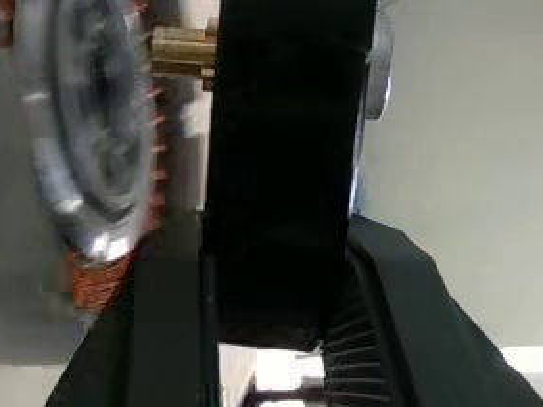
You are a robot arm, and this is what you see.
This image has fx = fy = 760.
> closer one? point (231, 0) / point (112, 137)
Point (231, 0), I think.
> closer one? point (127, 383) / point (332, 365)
Point (127, 383), I think.
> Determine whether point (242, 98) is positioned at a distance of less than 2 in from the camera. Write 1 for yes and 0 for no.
0
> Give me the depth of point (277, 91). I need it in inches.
Maybe 3.0 in.
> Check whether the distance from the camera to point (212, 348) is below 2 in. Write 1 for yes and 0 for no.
0
